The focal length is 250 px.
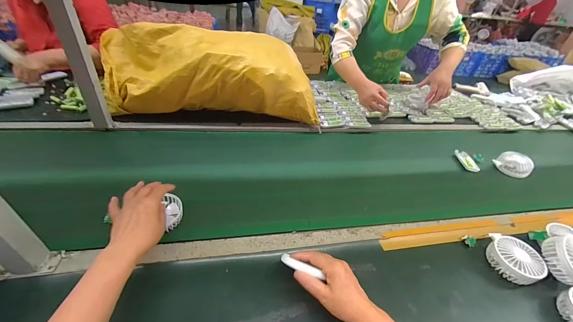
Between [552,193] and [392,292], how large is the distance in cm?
120.4

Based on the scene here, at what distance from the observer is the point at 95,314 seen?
0.293 meters

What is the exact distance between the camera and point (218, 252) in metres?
0.475

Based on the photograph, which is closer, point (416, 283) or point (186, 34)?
point (416, 283)

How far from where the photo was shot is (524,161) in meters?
0.744

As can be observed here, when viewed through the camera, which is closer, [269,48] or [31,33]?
[269,48]

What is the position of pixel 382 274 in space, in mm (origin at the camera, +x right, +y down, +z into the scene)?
(181, 215, 475)

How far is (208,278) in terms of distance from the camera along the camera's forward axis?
0.433 metres

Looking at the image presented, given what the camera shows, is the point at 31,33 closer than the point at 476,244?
No

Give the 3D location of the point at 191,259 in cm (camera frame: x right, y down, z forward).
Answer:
(-17.2, 17.8, 45.5)

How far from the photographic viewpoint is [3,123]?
0.718 meters

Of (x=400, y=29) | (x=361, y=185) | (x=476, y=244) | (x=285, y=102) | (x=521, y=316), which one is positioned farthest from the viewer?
(x=400, y=29)

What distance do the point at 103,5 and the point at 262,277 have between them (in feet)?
3.694

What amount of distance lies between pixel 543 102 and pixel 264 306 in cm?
143.0

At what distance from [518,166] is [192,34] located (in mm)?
1061

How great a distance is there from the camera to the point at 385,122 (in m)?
0.950

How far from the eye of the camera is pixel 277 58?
2.610 ft

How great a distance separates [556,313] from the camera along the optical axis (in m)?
0.445

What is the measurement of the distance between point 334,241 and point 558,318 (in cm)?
40.2

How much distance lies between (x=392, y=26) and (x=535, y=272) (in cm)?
89.1

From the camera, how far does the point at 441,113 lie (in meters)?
1.003

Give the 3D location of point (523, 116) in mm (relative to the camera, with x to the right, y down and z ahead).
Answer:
(991, -184, 1051)

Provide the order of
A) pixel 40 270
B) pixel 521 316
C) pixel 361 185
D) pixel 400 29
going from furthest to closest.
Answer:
pixel 400 29 > pixel 361 185 > pixel 521 316 > pixel 40 270
